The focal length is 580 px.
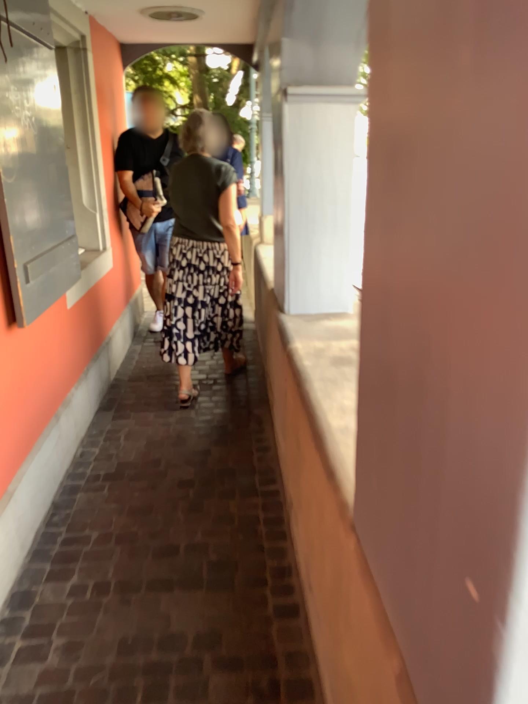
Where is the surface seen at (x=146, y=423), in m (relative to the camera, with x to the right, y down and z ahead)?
(-0.64, 0.43, 3.18)

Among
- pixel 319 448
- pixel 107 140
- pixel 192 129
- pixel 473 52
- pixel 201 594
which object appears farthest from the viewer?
pixel 107 140

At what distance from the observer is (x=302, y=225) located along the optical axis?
2545 mm

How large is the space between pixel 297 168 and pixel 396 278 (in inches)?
73.0

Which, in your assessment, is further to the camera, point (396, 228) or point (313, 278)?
point (313, 278)

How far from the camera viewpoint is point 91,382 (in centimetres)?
315

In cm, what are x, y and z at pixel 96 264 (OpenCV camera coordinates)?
(-95, -46, 329)

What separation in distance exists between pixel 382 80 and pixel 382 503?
64cm

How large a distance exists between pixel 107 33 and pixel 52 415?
111 inches

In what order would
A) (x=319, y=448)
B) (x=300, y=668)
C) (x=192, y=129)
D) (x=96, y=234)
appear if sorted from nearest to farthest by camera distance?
1. (x=319, y=448)
2. (x=300, y=668)
3. (x=192, y=129)
4. (x=96, y=234)

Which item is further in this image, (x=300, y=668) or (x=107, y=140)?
(x=107, y=140)

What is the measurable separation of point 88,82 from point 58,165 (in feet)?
3.91

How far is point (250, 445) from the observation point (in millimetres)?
2932

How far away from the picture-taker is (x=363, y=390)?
39.6 inches

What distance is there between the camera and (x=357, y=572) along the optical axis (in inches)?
42.9

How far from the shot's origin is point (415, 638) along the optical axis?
0.78 m

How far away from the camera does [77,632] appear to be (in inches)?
70.9

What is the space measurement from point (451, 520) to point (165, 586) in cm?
160

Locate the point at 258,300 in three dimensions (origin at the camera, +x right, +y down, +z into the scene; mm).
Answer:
(-24, -240, 3127)

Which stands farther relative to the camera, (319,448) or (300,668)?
(300,668)

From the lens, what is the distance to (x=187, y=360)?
3.42 metres

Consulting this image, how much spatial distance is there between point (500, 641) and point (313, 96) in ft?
7.22

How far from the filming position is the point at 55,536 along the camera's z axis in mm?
2252
